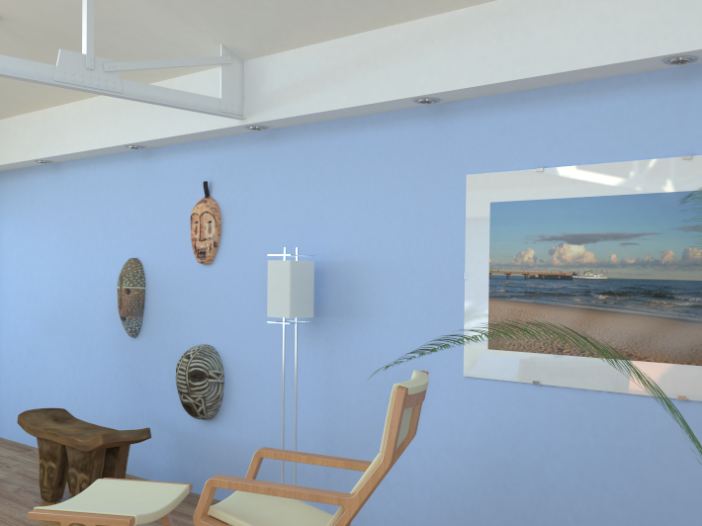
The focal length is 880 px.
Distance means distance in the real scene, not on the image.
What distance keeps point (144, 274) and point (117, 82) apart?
6.05 feet

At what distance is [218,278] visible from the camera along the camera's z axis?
5.32 meters

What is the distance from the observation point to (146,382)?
5.81 meters

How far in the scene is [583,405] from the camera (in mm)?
3663

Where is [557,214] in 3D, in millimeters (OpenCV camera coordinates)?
(882, -209, 3759)

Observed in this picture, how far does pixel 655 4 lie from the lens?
329 cm

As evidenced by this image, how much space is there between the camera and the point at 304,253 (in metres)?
4.82

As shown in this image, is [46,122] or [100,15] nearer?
[100,15]

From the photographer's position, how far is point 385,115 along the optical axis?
4.44 m

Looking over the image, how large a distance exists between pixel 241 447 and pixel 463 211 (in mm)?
2058

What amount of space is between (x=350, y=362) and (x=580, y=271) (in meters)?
1.40

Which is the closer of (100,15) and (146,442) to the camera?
(100,15)

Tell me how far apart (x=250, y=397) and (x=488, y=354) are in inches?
66.6

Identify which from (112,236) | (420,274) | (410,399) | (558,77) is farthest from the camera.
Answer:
(112,236)

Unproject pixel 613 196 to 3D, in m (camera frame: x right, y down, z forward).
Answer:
(1.07, -0.27, 3.59)

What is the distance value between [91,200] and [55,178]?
1.77 ft

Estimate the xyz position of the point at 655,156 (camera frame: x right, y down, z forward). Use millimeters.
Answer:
(1202, -419, 3482)

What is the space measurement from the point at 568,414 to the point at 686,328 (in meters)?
0.64

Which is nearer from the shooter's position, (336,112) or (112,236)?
(336,112)

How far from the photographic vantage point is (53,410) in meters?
5.59

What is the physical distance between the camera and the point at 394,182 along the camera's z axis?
439cm

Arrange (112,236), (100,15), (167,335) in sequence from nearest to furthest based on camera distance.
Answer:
1. (100,15)
2. (167,335)
3. (112,236)

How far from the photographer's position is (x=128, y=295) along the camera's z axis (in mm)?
5811
